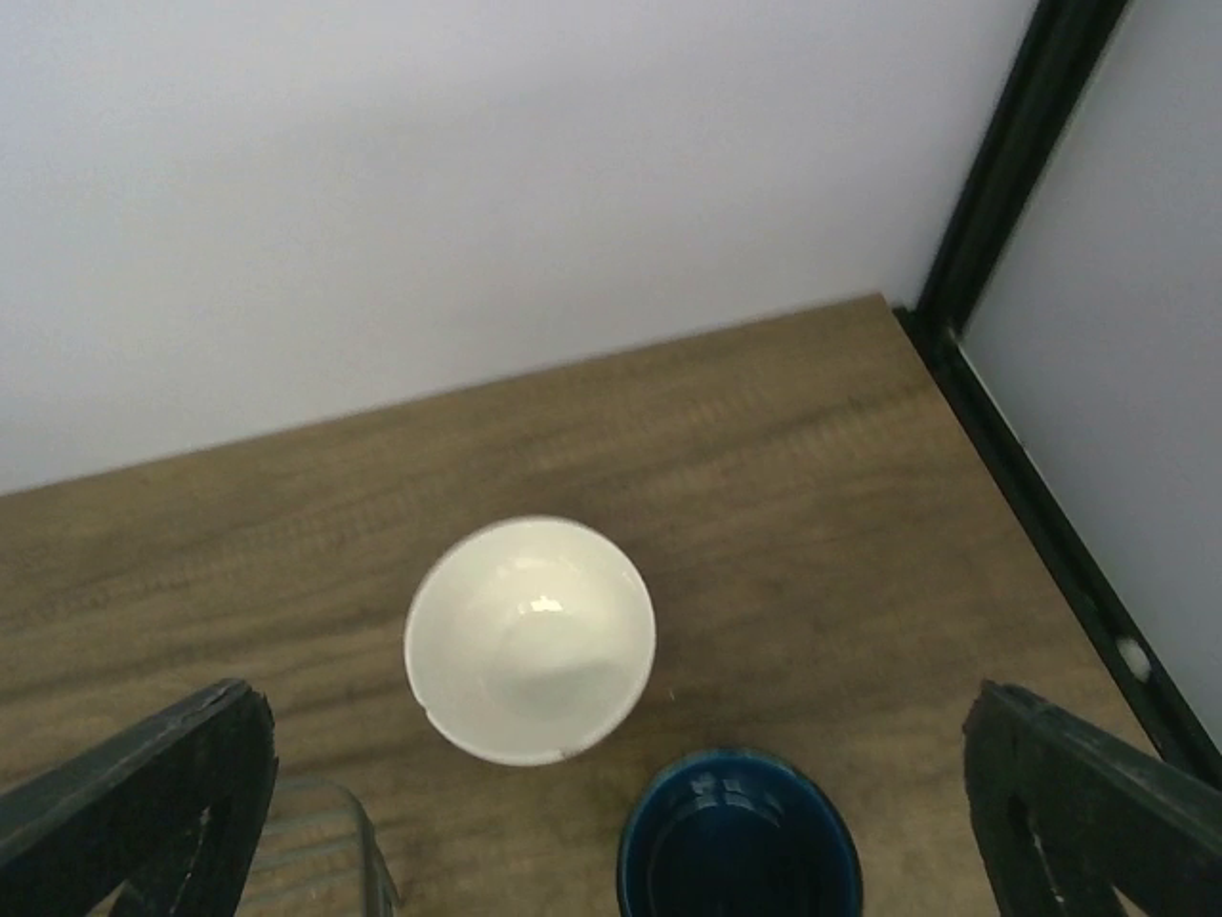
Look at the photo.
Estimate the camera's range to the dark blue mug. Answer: Around 34.4cm.
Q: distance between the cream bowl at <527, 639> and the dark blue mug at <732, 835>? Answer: Around 14.0cm.
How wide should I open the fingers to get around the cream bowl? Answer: Around 11.6cm.
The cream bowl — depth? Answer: Around 40.1cm.
